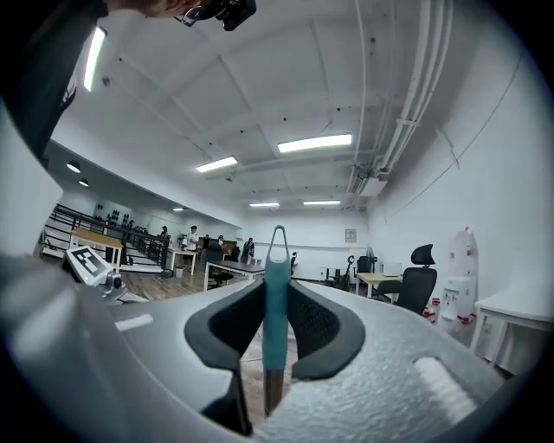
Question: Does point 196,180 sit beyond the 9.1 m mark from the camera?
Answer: No.

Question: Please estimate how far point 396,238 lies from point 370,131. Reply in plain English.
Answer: Close to 2.38 m.

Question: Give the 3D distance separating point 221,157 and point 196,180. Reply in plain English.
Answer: 1.36 m or so.

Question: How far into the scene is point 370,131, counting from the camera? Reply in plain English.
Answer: Point 370,131 sits about 1.99 m away.

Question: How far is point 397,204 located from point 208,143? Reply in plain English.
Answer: I get 4.84 m.

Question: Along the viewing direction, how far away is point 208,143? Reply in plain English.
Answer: Close to 2.92 m.

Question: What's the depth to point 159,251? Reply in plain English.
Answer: Roughly 3.67 m from the viewpoint.

